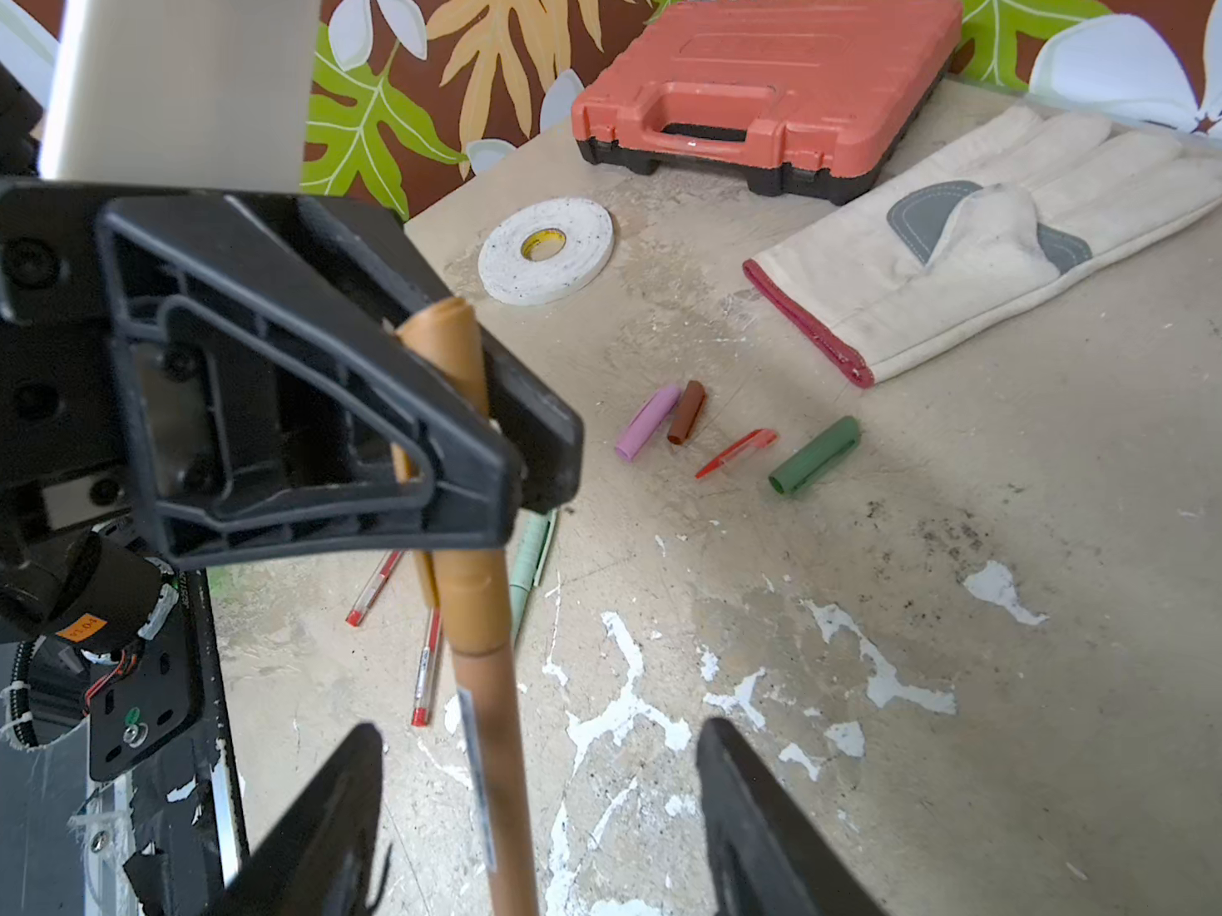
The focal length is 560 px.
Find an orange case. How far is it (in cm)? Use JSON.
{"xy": [765, 84], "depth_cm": 43.7}
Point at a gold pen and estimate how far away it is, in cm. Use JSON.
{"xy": [489, 759], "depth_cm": 10.8}
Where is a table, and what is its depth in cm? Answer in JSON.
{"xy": [948, 715], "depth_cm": 24.2}
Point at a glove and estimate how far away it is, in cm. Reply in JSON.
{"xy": [988, 259], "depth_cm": 34.0}
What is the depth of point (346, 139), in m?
0.568
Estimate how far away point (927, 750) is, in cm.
23.7
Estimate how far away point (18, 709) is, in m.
0.382
